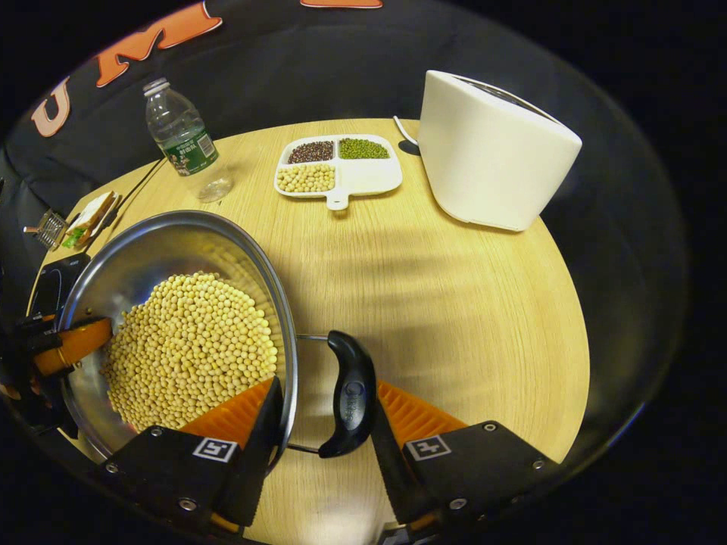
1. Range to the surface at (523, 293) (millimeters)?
194 mm
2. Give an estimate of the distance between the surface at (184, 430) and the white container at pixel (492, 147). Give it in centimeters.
26.2 cm
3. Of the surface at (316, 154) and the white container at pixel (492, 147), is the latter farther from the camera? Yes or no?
no
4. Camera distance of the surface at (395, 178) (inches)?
9.8 in
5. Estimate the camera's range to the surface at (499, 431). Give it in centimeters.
6.6 cm
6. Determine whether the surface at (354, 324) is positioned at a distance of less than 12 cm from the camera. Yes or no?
no
